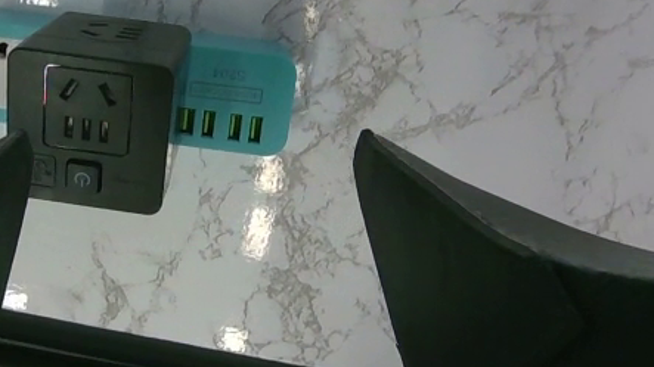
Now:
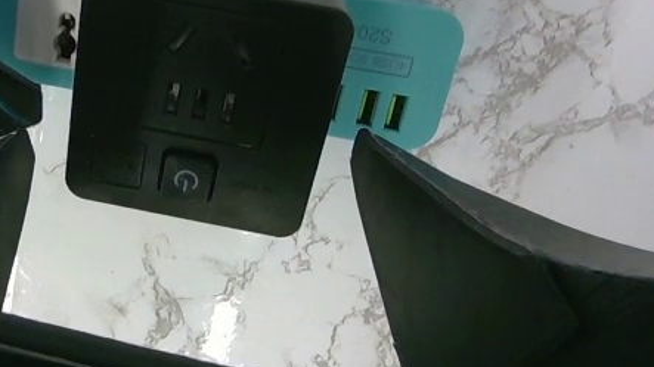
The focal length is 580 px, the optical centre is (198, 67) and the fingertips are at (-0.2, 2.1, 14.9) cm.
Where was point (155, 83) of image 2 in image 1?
[57, 118]
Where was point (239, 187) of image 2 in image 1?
[117, 182]
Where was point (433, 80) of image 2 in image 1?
[278, 104]
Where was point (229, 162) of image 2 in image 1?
[109, 166]
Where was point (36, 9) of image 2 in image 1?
out of view
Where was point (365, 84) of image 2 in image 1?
[231, 110]
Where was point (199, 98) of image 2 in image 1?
[86, 125]
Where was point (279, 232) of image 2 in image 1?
[146, 210]
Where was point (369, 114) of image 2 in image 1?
[238, 131]
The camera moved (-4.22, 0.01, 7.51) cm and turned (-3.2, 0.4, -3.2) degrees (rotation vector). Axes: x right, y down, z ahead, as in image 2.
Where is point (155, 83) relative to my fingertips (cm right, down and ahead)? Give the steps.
Match in image 1: (57, 118)
Lens distortion: small
With the camera's turn undone = (57, 118) rotated by (3.2, -0.4, 3.2) degrees = (51, 78)
Parallax in x = 51 - 155 = -104 px
Pixels from centre = 51 - 198 = -147 px
Depth = (focal length * move right - pixels from centre * move ahead) / parallax = (580 * (-4.22) - (-147) * 7.51) / (-104) = (-2447.6 - (-1103.97)) / (-104) = -1343.63 / (-104) = 12.9 cm
Right of the camera = (x - centre x) * depth / focal length = (155 - 198) * 12.9 / 580 = -1.0 cm
Down from the camera = (y - centre y) * depth / focal length = (83 - 67) * 12.9 / 580 = 0.4 cm
From the fingertips = (right, down, depth) - fingertips = (-1.0, 0.4, 12.9) - (-0.2, 2.1, 14.9) = (-0.8, -1.7, -2.0) cm
Between the fingers? no
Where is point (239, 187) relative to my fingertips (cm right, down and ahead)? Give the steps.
Match in image 1: (117, 182)
Lens distortion: small
With the camera's turn undone = (117, 182) rotated by (3.2, -0.4, 3.2) degrees = (108, 144)
Parallax in x = 108 - 239 = -131 px
Pixels from centre = 108 - 198 = -90 px
Depth = (focal length * move right - pixels from centre * move ahead) / parallax = (580 * (-4.22) - (-90) * 7.51) / (-131) = (-2447.6 - (-675.9)) / (-131) = -1771.7 / (-131) = 13.5 cm
Right of the camera = (x - centre x) * depth / focal length = (239 - 198) * 13.5 / 580 = 1.0 cm
Down from the camera = (y - centre y) * depth / focal length = (187 - 67) * 13.5 / 580 = 2.8 cm
From the fingertips = (right, down, depth) - fingertips = (1.0, 2.8, 13.5) - (-0.2, 2.1, 14.9) = (1.2, 0.7, -1.4) cm
Between the fingers? yes
